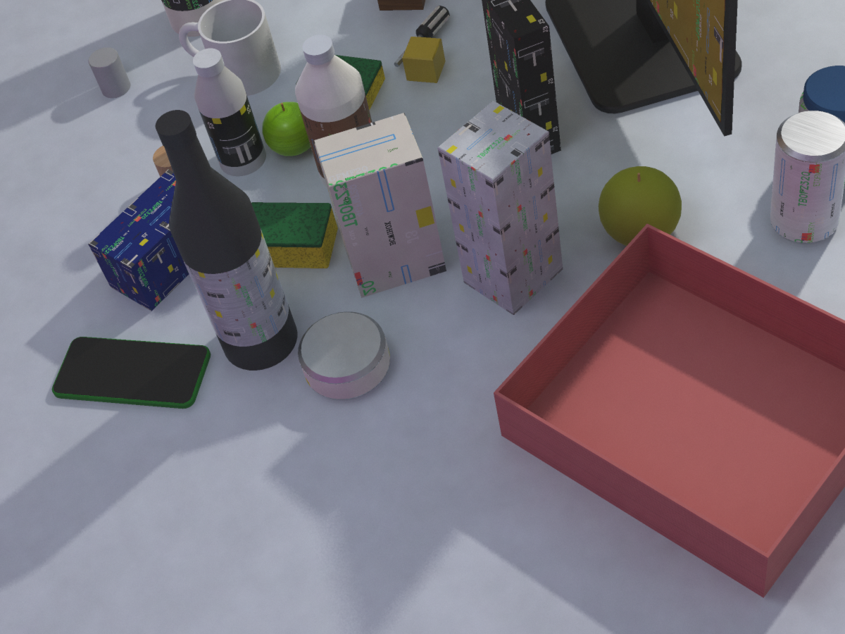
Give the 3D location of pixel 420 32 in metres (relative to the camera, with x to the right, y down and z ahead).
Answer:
(-0.003, -0.331, 1.583)

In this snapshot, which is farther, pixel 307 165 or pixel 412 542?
pixel 307 165

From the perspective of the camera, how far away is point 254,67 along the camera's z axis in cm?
155.8

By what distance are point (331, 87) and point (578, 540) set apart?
51.4 cm

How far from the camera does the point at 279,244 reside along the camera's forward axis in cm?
138.1

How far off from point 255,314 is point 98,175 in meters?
0.374

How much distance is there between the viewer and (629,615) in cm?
112.3

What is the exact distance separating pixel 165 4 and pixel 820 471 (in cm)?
95.3

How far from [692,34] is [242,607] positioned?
69.1cm

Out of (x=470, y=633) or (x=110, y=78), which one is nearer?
(x=470, y=633)

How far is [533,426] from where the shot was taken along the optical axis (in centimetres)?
118.7

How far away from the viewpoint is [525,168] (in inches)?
47.64

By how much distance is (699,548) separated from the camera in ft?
3.713

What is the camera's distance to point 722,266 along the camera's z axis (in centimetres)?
124.7

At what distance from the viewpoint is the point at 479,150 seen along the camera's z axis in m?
1.204

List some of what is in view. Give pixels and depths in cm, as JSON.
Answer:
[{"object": "box", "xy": [503, 206], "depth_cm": 121.4}, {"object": "cube", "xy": [424, 59], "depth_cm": 152.5}]

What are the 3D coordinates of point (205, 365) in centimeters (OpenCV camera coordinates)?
(-21.4, 4.8, 134.3)

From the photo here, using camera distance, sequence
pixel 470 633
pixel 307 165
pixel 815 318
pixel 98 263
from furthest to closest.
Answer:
pixel 307 165, pixel 98 263, pixel 815 318, pixel 470 633
